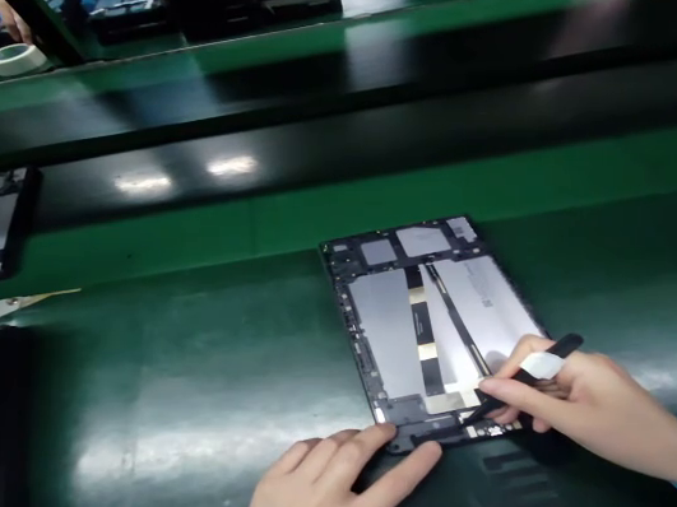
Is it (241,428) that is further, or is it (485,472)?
(241,428)

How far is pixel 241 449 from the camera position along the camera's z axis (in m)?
0.313

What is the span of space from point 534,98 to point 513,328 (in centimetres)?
93.9

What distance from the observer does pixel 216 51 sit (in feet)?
2.575

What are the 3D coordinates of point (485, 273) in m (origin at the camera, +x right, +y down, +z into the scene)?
(0.131, 0.024, 0.362)

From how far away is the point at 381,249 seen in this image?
389 mm

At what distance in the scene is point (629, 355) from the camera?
0.326 metres

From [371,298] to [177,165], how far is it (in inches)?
40.21

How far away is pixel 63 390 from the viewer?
36.1cm

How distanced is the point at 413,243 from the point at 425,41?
2.546ft

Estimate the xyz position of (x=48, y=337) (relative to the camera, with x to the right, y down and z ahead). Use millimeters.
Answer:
(-289, 112, 398)

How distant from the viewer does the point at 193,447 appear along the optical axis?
0.317m

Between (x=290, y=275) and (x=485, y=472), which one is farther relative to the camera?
(x=290, y=275)

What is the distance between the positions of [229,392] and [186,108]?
78.6 cm

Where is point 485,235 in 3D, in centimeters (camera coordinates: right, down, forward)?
(14.0, -2.2, 38.9)

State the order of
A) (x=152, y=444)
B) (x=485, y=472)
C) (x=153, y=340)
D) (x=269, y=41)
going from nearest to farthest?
(x=485, y=472), (x=152, y=444), (x=153, y=340), (x=269, y=41)

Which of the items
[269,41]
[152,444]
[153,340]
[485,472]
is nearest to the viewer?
[485,472]

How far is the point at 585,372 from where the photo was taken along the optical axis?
9.35 inches

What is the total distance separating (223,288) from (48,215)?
1.017ft

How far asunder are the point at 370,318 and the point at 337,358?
0.056 metres

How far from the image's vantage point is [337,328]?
368mm

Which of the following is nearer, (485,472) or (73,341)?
(485,472)

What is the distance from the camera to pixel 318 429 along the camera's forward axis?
31.5 centimetres
